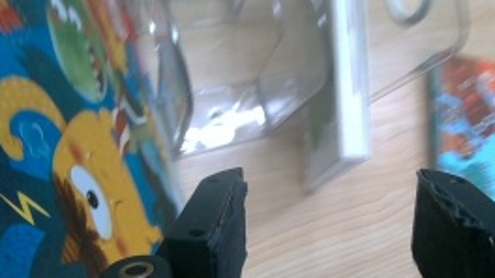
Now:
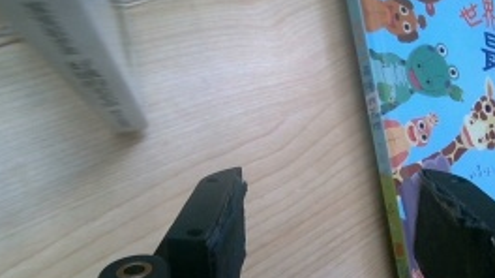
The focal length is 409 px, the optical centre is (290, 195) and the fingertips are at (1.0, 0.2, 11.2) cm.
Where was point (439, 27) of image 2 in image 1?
[486, 152]
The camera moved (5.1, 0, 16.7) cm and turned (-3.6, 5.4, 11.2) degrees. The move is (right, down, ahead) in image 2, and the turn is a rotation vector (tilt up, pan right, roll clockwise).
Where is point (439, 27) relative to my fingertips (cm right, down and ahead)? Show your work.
Same point in image 1: (486, 152)
Lens distortion: small
Corrected for the turn = (486, 152) rotated by (3.6, -5.4, -11.2) degrees = (429, 95)
Parallax in y = 95 − 27 = 68 px
Pixels from centre = 95 − 195 = -100 px
Depth = (focal length × move down − pixels from centre × move ahead) ÷ parallax = (409 × 0 − (-100) × 16.7) ÷ 68 = (0 − (-1670)) ÷ 68 = 1670 ÷ 68 = 24.6 cm
Right of the camera = (x − centre x) × depth ÷ focal length = (439 − 290) × 24.6 ÷ 409 = 9.0 cm
Down from the camera = (y − centre y) × depth ÷ focal length = (27 − 195) × 24.6 ÷ 409 = -10.1 cm
From the fingertips = (right, down, depth) − fingertips = (9.0, -10.1, 24.6) − (1.0, 0.2, 11.2) = (8.0, -10.3, 13.4) cm
Between the fingers? no
